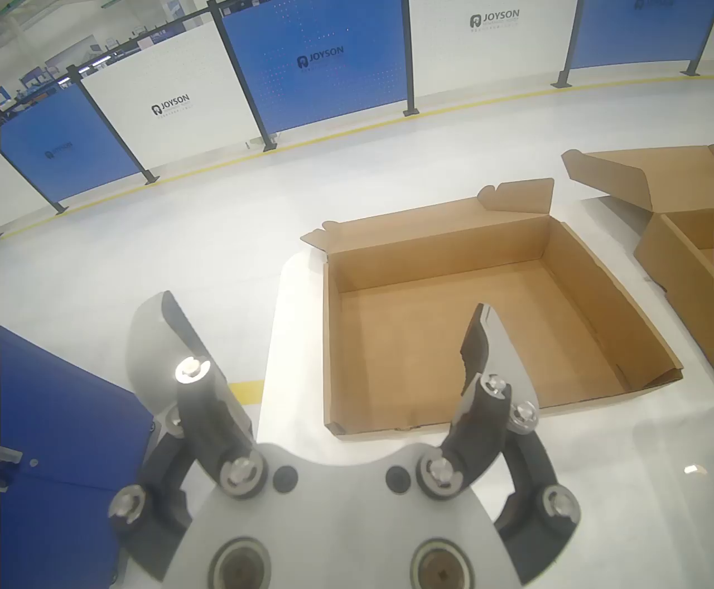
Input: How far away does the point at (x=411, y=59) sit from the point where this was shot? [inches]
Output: 95.0
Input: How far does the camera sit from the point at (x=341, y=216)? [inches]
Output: 73.4
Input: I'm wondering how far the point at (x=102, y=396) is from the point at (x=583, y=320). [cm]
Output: 129.2
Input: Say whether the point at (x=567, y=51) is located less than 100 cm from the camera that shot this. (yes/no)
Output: No.
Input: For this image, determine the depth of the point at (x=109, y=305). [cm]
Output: 178.9
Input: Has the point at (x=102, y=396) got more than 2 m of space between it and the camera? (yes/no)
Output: No.
